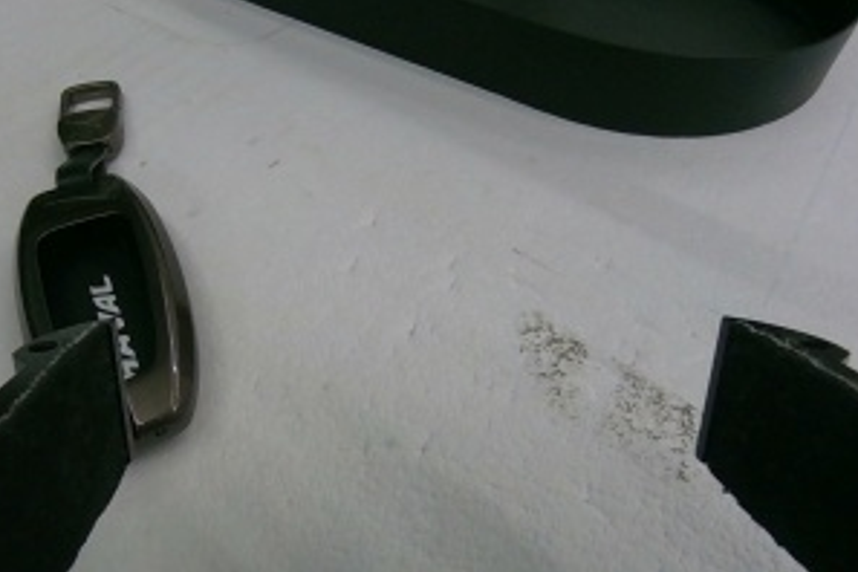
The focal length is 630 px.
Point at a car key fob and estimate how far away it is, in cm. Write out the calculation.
Location: (96, 255)
Edge pixels: (21, 285), (172, 247)
Size in the image = √((172 - 21)² + (285 - 247)²) = 156 px
Actual size ≈ 3.9 cm
Distance = focal length × actual size / size in the image = 630 × 3.9 / 156 = 15.8 cm
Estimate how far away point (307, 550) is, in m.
0.13
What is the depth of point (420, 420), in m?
0.15
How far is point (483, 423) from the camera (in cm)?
15.0
